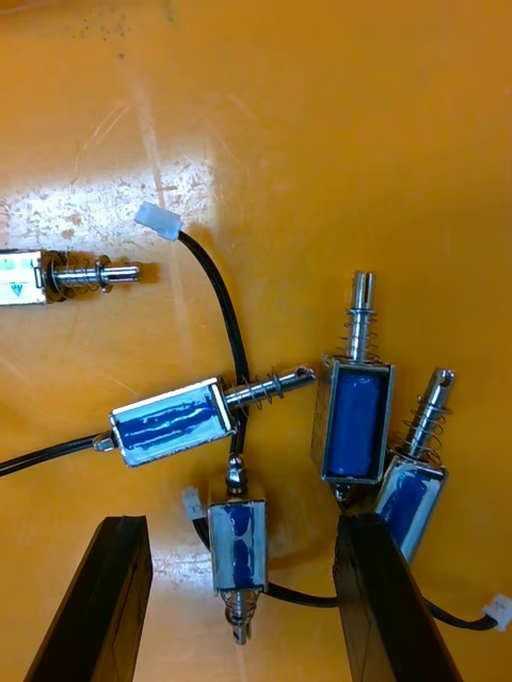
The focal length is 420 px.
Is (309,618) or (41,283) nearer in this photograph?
(41,283)

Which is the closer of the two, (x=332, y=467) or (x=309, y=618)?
(x=332, y=467)

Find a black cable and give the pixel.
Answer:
[220, 299]

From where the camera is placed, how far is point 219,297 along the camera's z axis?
4.40 inches

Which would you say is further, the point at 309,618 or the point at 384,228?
the point at 309,618

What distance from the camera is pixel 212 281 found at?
0.111m

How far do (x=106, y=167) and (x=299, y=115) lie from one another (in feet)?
0.171

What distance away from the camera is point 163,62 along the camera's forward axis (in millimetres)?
105

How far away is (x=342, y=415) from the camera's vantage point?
10.2 cm

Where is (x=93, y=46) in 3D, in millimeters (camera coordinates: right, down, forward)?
(-39, -73, 106)

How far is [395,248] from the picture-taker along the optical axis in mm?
109

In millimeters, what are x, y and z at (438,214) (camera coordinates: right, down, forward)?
(49, -30, 106)

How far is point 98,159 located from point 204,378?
0.066 metres

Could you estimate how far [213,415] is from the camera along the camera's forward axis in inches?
4.28

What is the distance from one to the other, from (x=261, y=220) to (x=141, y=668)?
149 mm

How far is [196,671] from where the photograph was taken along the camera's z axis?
13.6 cm

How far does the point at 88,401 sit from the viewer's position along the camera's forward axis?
4.81 inches

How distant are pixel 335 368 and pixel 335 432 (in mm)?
16
